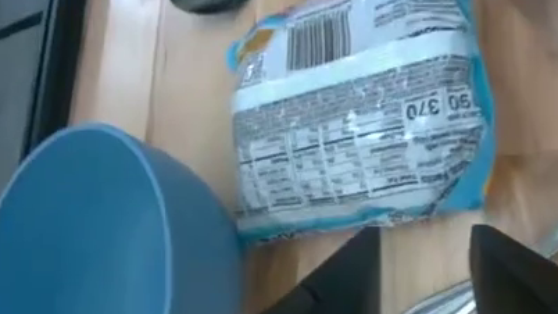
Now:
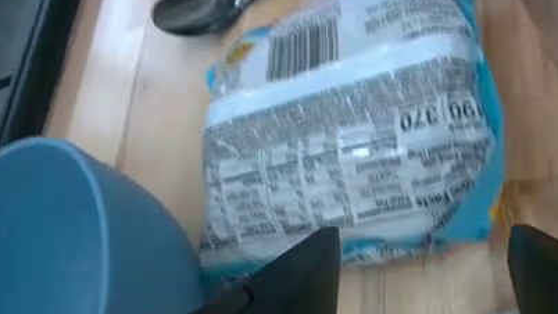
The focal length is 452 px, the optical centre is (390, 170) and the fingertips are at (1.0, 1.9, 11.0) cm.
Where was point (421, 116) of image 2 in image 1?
[424, 107]
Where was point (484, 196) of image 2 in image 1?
[478, 174]
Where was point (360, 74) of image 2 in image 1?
[371, 68]
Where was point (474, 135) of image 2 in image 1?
[469, 124]
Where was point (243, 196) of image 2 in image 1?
[273, 173]
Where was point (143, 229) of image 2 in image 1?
[190, 204]
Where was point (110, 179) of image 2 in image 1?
[159, 161]
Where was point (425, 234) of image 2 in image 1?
[429, 204]
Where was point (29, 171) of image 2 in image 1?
[84, 154]
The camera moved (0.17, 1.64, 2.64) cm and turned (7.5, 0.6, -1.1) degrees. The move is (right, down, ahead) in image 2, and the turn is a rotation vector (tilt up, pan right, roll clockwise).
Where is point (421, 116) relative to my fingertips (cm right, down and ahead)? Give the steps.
Same point in image 1: (424, 107)
Lens distortion: small
Without the rotation = (424, 107) rotated by (-7.5, -0.6, 1.1) degrees = (420, 167)
Shift in y = 167 - 116 = 51 px
Pixels from centre = 167 - 170 = -3 px
Depth = (focal length × move down - pixels from centre × move ahead) / shift = (452 × 1.64 - (-3) × 2.64) / 51 = (741.28 - (-7.92)) / 51 = 749.2 / 51 = 14.7 cm
Right of the camera = (x - centre x) × depth / focal length = (421 - 390) × 14.7 / 452 = 1.0 cm
Down from the camera = (y - centre y) × depth / focal length = (116 - 170) × 14.7 / 452 = -1.8 cm
From the fingertips = (right, down, depth) - fingertips = (1.0, -1.8, 14.7) - (1.0, 1.9, 11.0) = (0.0, -3.7, 3.7) cm
If I closed now, would that point be between the fingertips? no
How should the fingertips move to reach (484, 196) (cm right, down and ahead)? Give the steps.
Same point in image 1: (478, 174)
Lens distortion: small
Without the rotation = (478, 174) rotated by (-7.5, -0.6, 1.1) degrees = (473, 235)
Shift in y = 235 - 196 = 39 px
Pixels from centre = 235 - 170 = 65 px
Depth = (focal length × move down - pixels from centre × move ahead) / shift = (452 × 1.64 - 65 × 2.64) / 39 = (741.28 - 171.6) / 39 = 569.68 / 39 = 14.6 cm
Right of the camera = (x - centre x) × depth / focal length = (484 - 390) × 14.6 / 452 = 3.0 cm
Down from the camera = (y - centre y) × depth / focal length = (196 - 170) × 14.6 / 452 = 0.8 cm
From the fingertips = (right, down, depth) - fingertips = (3.0, 0.8, 14.6) - (1.0, 1.9, 11.0) = (2.0, -1.1, 3.6) cm
If I closed now, would that point be between the fingertips? no
